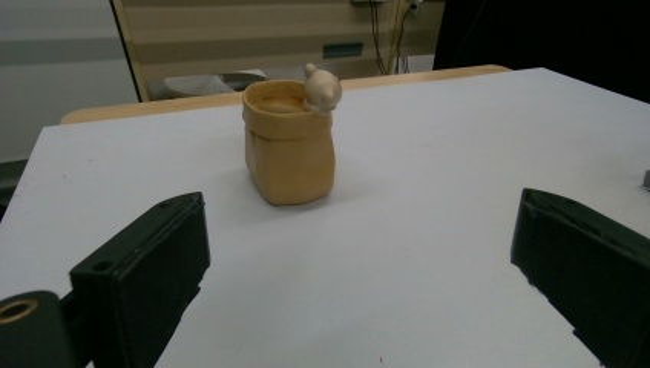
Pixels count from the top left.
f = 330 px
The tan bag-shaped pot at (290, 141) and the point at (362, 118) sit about 20 centimetres from each other.
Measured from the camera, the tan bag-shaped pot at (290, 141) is 24 centimetres away.
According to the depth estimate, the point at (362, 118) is 42 centimetres from the camera.
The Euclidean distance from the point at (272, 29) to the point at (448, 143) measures 122 centimetres.
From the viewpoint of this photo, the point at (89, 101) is 120 centimetres away.
